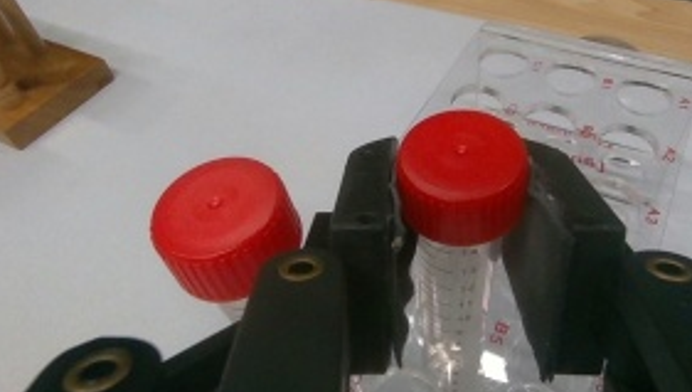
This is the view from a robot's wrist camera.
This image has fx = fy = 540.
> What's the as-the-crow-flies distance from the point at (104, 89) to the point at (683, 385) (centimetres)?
33.8 cm
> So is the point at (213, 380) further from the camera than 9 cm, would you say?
no
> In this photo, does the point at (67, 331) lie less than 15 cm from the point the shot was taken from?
no
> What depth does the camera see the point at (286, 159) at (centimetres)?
26.8 cm
